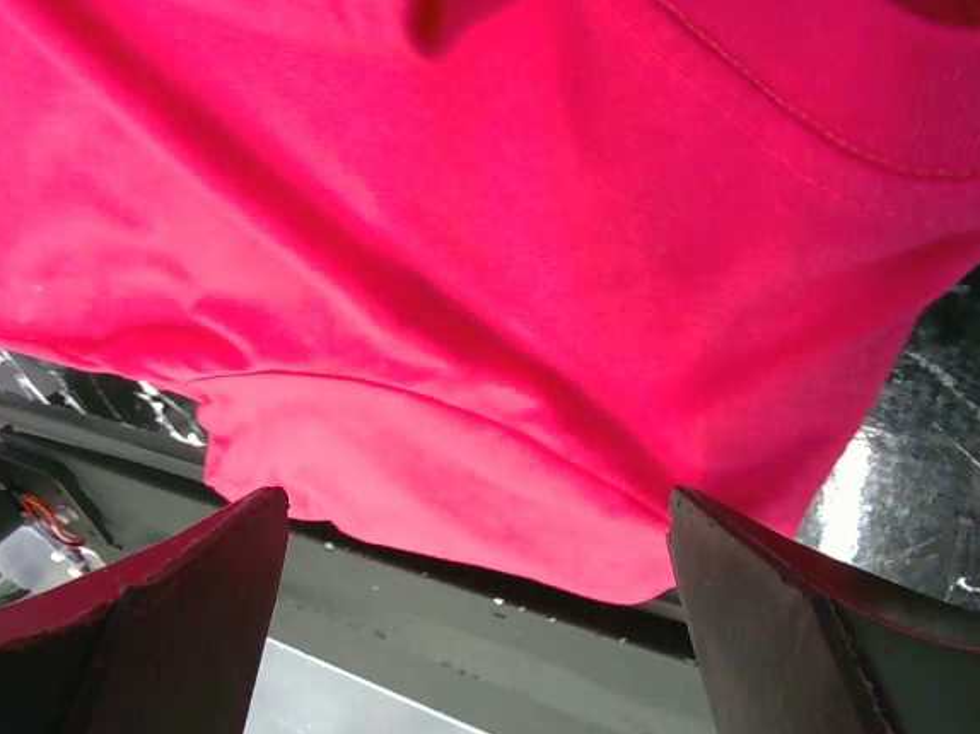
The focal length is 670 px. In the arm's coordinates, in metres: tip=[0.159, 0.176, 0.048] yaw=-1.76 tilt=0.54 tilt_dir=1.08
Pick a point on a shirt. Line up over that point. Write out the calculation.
Shirt: at (492, 219)
Going straight down, the gripper lands at: (536, 419)
Offset right in the picture ~ -0.016 m
Offset up in the picture ~ 0.049 m
Picture right, in the arm's axes = (cos(yaw), sin(yaw)) = (cos(-1.76), sin(-1.76)) = (-0.188, -0.982)
Picture up, in the arm's axes = (-sin(yaw), cos(yaw)) = (0.982, -0.188)
Move = offset right * picture right + offset up * picture up = -0.016 * (-0.188, -0.982) + 0.049 * (0.982, -0.188) = (0.051, 0.007) m
Goal = tip + move = (0.159, 0.176) + (0.051, 0.007) = (0.210, 0.183) m
Distance to move = sqrt(0.051**2 + 0.007**2) = 0.051 m
Lined up before the move (within 0.02 m)? 0.051 >= 0.02, so no
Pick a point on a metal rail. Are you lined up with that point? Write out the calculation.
Metal rail: at (441, 699)
Going straight down, the gripper lands at: (536, 419)
Offset right in the picture ~ -0.048 m
Offset up in the picture ~ -0.218 m
Picture right, in the arm's axes = (cos(yaw), sin(yaw)) = (cos(-1.76), sin(-1.76)) = (-0.188, -0.982)
Picture up, in the arm's axes = (-sin(yaw), cos(yaw)) = (0.982, -0.188)
Move = offset right * picture right + offset up * picture up = -0.048 * (-0.188, -0.982) + (-0.218) * (0.982, -0.188) = (-0.205, 0.088) m
Goal = tip + move = (0.159, 0.176) + (-0.205, 0.088) = (-0.046, 0.264) m
Distance to move = sqrt((-0.205)**2 + 0.088**2) = 0.223 m
Lined up (within 0.02 m)? 0.223 >= 0.02, so no
